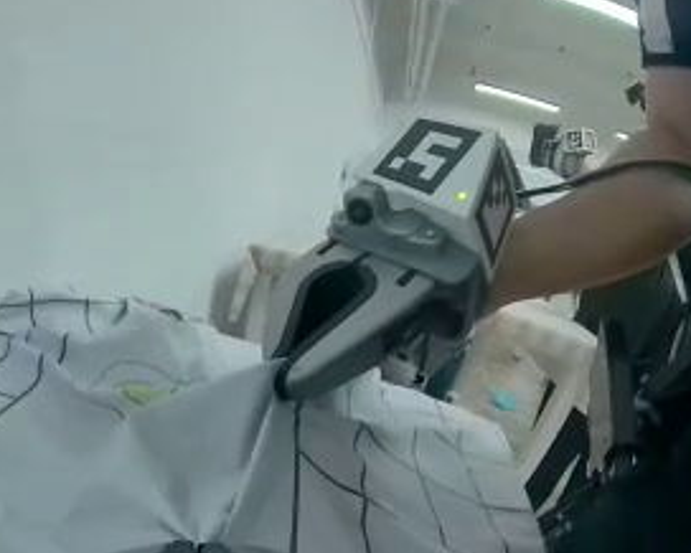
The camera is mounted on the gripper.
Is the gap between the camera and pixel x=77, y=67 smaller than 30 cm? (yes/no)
No

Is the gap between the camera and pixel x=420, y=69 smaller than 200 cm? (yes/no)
No

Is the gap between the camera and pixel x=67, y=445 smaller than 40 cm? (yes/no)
Yes

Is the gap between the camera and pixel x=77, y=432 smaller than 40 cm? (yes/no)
Yes

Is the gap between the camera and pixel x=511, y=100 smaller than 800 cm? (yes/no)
Yes

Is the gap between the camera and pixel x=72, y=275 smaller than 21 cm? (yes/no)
No

